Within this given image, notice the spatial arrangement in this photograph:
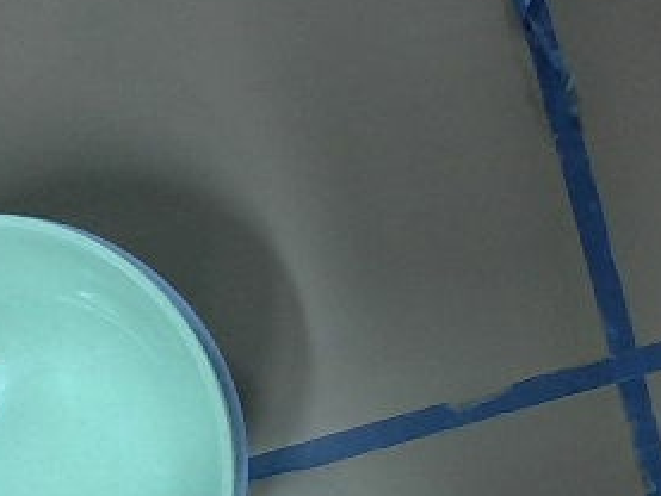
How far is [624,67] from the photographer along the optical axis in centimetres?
39.5

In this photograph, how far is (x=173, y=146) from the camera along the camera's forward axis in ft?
1.310

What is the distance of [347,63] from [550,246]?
9.6 cm

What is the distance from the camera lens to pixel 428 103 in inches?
15.63

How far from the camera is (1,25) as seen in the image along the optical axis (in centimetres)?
39.3

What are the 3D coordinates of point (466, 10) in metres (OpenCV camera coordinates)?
(0.047, -0.082, 0.395)

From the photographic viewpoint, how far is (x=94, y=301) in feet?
1.276

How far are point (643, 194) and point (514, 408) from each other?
8.9 centimetres

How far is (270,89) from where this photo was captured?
1.303 ft

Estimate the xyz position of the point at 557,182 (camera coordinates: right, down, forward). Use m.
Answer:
(0.080, -0.023, 0.398)

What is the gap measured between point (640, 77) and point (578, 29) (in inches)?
1.07

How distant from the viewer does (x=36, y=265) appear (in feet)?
1.210

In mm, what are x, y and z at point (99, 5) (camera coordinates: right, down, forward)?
(-80, -83, 393)

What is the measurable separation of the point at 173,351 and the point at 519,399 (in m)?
0.126

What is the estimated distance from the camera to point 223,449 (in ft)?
1.153

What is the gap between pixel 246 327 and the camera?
0.404 meters

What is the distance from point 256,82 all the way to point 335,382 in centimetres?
11.1

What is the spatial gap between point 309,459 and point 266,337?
0.048 m
